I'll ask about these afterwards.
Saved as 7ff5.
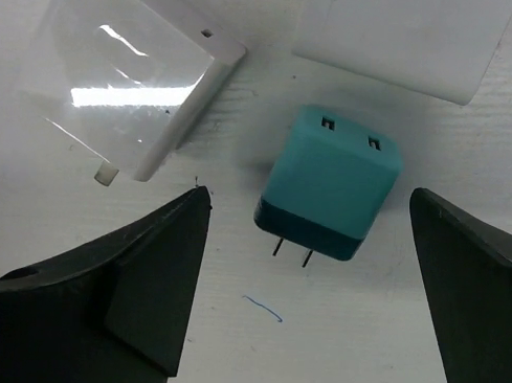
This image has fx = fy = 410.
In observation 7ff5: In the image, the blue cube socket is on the right.
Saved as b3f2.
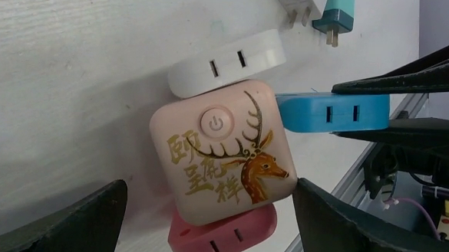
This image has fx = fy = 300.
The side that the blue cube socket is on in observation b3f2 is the right.
